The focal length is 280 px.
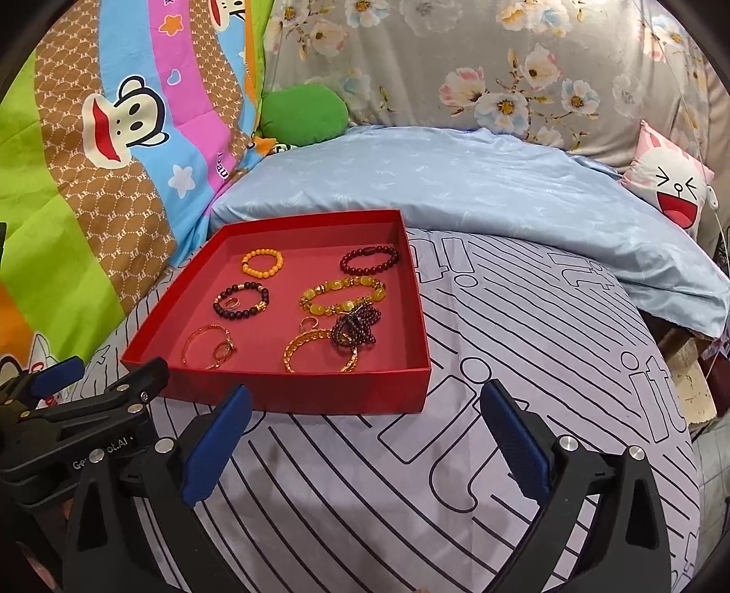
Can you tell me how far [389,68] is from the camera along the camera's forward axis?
0.774 metres

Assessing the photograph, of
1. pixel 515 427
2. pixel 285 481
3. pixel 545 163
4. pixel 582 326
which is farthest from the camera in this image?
pixel 545 163

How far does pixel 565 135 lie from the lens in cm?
75.7

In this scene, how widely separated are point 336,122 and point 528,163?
0.690 m

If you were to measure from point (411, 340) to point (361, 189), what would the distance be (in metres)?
0.307

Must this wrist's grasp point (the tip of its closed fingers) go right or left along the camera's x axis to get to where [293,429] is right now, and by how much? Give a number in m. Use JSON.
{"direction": "left", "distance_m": 0.051}

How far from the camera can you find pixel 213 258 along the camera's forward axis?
31.9 centimetres

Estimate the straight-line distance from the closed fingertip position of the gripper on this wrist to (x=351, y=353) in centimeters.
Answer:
9.9

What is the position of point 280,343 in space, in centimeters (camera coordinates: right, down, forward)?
(-7.6, 3.2, 24.1)

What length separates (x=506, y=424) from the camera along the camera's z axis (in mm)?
80

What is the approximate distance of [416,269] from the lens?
0.315 meters

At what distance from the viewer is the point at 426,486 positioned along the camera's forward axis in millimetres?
144

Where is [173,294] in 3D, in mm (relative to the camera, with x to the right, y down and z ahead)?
(-199, -13, 244)

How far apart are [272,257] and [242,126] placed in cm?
50.7

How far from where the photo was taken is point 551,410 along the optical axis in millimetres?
169

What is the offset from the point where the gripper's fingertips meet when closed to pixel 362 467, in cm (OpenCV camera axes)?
(-0.3, 6.4, 2.8)

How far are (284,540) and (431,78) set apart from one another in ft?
3.993

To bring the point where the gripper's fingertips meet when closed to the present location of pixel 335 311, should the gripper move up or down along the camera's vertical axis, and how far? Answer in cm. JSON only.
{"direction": "up", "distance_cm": 3.3}

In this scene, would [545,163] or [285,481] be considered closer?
[285,481]

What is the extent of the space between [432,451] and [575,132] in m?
1.246

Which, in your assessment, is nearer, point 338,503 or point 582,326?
point 338,503

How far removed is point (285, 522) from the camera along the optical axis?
0.130m

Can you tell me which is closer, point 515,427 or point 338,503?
point 515,427

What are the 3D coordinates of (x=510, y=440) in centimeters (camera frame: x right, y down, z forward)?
(4.7, 4.3, 7.6)

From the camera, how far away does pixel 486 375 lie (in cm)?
20.2

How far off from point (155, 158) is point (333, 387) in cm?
46.9

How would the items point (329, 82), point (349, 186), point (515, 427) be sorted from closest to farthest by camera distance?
point (515, 427)
point (349, 186)
point (329, 82)
